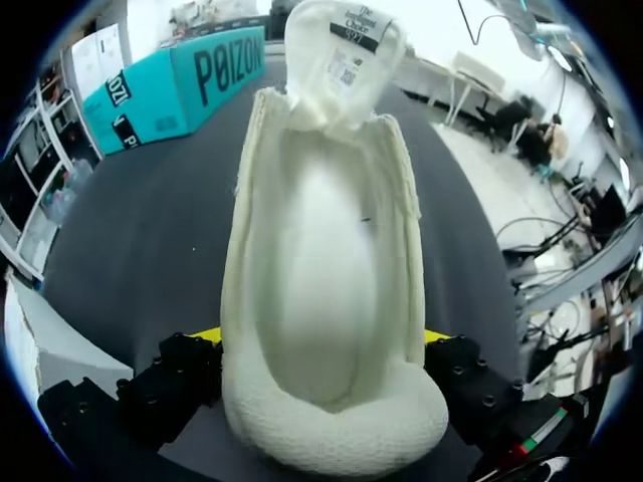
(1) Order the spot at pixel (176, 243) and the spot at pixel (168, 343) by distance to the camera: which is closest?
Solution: The spot at pixel (168, 343), by the look of it.
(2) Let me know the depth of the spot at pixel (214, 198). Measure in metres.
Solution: Estimated at 0.188 m.
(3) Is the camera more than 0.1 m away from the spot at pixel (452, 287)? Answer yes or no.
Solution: yes
